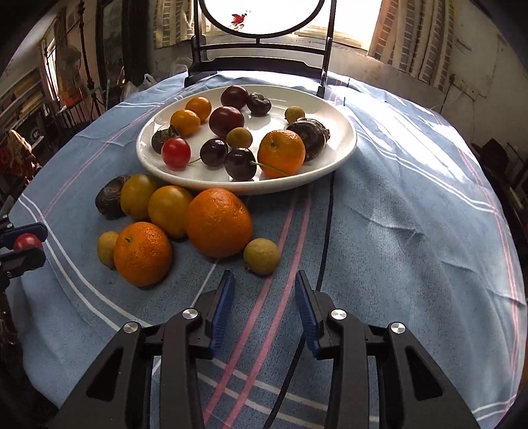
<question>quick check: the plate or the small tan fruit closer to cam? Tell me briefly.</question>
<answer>It's the small tan fruit.</answer>
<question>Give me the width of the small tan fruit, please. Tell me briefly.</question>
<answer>Approximately 2.4 centimetres.</answer>
